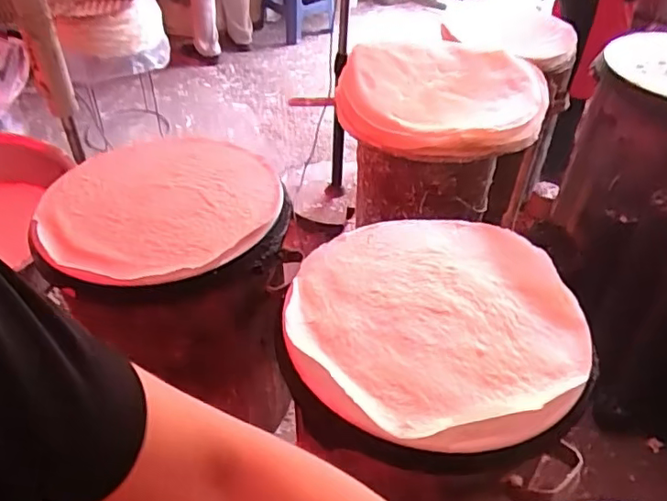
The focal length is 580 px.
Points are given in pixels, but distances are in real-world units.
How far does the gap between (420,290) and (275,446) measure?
1.524ft

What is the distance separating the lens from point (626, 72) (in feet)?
4.438

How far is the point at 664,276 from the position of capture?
1.273 metres

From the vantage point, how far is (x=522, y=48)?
67.78 inches

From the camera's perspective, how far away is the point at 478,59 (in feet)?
3.856

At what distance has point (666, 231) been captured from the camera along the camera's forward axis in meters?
1.243

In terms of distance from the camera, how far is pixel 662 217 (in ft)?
4.048

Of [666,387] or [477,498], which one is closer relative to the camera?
[477,498]

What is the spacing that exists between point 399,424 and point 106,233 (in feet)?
1.729

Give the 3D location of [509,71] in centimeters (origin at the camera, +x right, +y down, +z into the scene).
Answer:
(35.5, -36.1, 116.2)

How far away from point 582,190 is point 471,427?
3.857 ft

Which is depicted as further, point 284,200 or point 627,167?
point 627,167

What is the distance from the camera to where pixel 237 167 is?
98.4 centimetres

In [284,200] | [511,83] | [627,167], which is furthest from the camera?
[627,167]

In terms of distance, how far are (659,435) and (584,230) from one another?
0.526 metres

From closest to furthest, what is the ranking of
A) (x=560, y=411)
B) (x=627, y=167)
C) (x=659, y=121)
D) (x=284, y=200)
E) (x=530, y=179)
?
(x=560, y=411) → (x=284, y=200) → (x=659, y=121) → (x=627, y=167) → (x=530, y=179)

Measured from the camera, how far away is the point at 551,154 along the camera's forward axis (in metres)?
2.118

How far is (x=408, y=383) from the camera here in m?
0.653

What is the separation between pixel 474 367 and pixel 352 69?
0.640 metres

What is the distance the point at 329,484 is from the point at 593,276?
136.1 cm

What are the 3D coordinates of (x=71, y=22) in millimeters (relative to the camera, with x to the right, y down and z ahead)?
(-1016, -885, 2240)

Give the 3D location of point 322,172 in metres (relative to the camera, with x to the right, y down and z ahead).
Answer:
(-0.046, -0.312, 2.325)

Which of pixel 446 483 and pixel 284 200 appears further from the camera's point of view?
pixel 284 200
